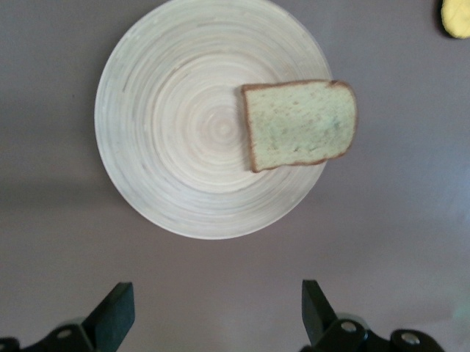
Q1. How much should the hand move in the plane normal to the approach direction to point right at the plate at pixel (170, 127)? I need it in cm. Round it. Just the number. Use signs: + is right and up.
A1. [-7, 11]

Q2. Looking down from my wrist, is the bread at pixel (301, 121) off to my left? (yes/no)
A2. no

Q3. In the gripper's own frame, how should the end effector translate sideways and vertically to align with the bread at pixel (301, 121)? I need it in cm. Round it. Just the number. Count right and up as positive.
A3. [9, 12]

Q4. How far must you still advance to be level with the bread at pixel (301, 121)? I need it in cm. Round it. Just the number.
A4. 22

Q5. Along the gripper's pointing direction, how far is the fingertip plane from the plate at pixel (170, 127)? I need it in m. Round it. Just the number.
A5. 0.20

